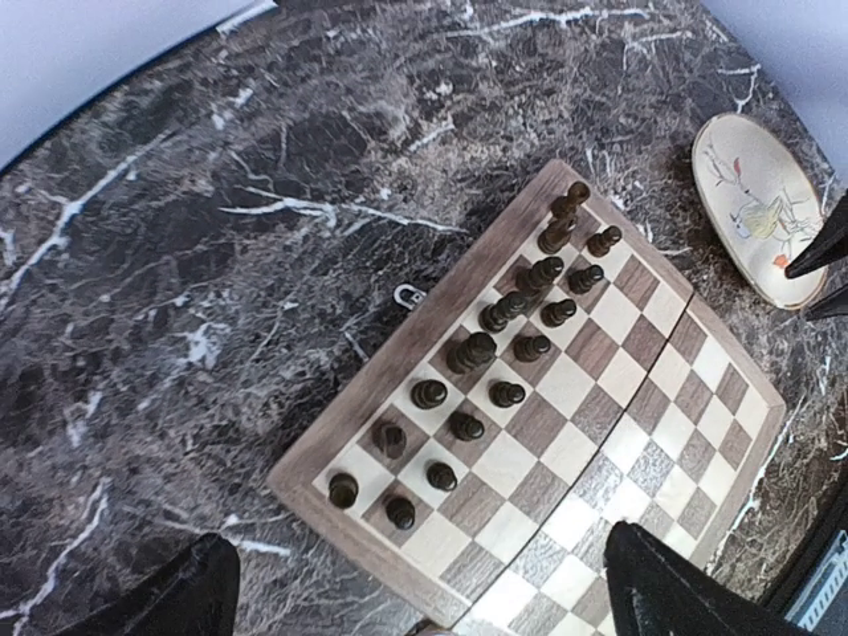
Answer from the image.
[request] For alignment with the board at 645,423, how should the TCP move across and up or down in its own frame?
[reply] 6 in to the right, then 3 in down
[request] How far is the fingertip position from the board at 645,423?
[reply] 9 in
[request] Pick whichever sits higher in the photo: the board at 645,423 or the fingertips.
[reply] the board at 645,423
